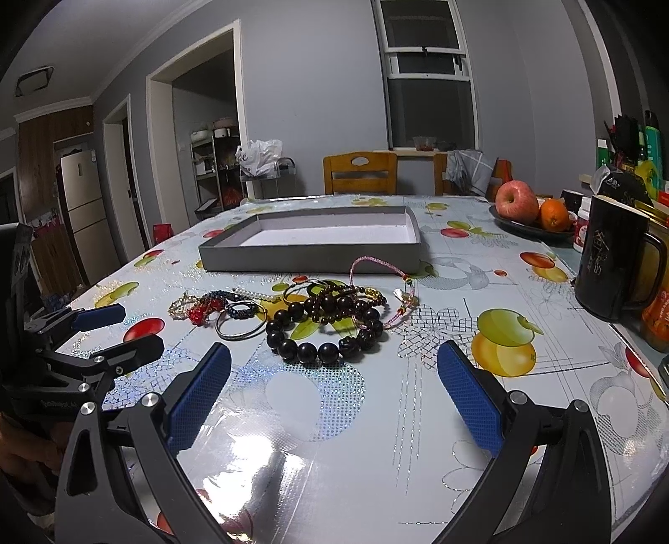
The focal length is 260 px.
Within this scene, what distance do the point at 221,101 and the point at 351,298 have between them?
3.390 metres

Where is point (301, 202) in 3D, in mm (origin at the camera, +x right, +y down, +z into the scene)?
(-89, -213, 741)

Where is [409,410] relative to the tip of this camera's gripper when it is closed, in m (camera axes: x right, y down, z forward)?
(0.043, 0.042, -0.001)

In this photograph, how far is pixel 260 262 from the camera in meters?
0.311

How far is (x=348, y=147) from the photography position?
1360 millimetres

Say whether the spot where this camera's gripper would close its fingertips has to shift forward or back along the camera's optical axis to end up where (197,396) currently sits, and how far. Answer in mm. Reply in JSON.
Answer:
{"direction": "back", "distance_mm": 52}

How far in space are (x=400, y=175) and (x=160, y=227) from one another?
2116mm

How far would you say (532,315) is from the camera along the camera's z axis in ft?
0.604

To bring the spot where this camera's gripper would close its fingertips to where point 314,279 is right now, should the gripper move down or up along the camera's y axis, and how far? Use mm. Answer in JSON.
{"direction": "up", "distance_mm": 31}

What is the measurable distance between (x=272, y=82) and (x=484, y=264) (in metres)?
1.652

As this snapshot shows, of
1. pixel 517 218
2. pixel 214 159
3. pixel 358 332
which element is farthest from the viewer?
pixel 214 159

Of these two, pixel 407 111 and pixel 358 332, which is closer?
pixel 358 332

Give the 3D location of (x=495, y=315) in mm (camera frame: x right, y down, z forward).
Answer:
(147, 37, 196)

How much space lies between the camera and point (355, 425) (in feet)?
0.407

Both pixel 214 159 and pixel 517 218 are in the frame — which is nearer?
pixel 517 218

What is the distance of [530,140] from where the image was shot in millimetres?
990

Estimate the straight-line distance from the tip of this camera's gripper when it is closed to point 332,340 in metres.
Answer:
0.067

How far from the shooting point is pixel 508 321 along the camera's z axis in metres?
0.184

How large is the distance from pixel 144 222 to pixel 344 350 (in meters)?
2.960

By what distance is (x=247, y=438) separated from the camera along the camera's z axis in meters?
0.117

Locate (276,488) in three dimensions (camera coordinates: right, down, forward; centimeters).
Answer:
(-2.7, 10.3, 9.0)

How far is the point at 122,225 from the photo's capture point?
2470mm

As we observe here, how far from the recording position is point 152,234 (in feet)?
7.315

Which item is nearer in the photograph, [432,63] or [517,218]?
[517,218]

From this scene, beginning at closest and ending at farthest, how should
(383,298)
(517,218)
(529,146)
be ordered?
(383,298) → (517,218) → (529,146)

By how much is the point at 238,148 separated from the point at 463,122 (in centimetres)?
139.0

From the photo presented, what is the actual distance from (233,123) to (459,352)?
2973 millimetres
